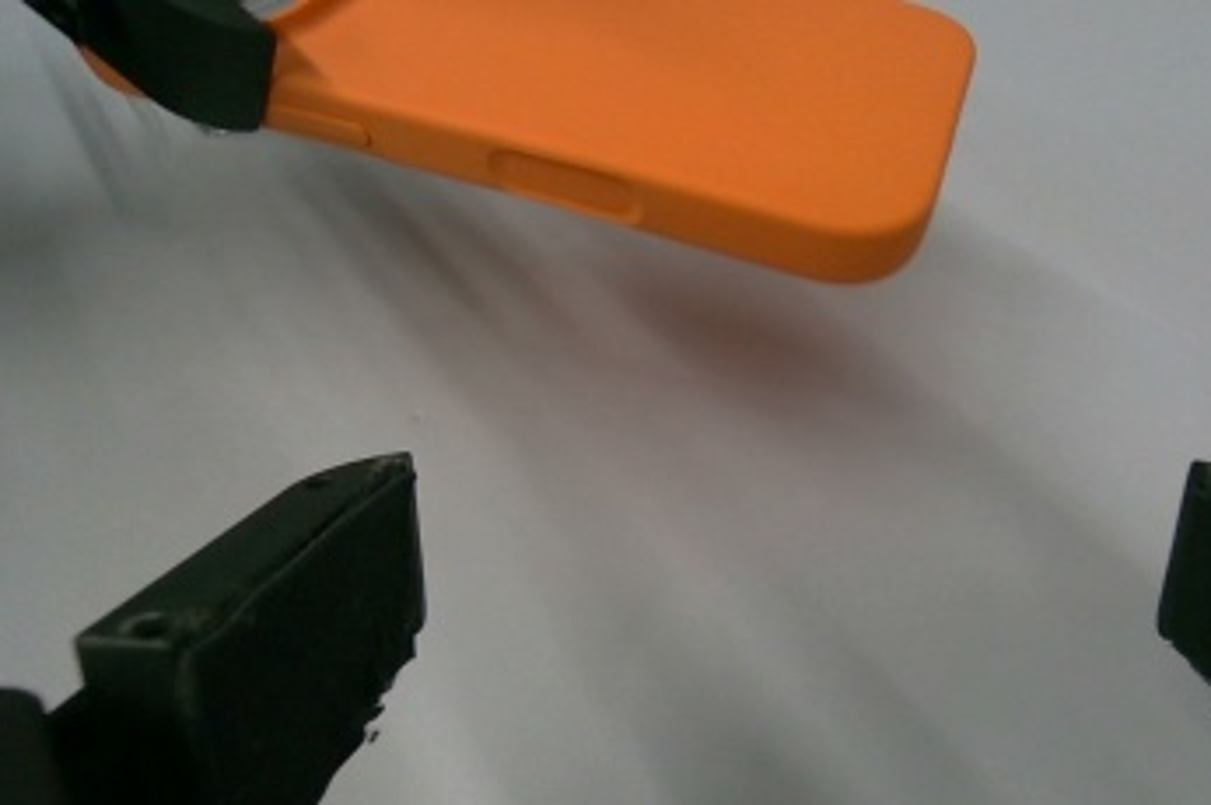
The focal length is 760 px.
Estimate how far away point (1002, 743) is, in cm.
13.2
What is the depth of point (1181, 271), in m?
0.193
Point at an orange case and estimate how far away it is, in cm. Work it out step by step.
Location: (736, 124)
Edge pixels: (330, 140), (950, 140)
Span in the image = 950 - 330 = 620 px
Actual span: about 9.7 cm
Distance from the camera = focal length * actual span / span in the image = 760 * 9.7 / 620 = 11.9 cm
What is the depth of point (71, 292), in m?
0.225
